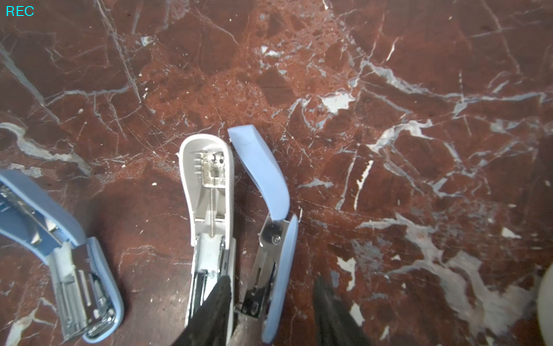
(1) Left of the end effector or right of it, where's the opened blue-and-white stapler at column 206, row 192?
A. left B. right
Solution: A. left
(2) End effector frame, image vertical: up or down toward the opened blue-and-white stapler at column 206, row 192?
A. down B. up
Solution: B. up
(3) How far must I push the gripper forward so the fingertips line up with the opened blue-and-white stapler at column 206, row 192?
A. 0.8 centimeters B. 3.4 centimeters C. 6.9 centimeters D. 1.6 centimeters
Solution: B. 3.4 centimeters
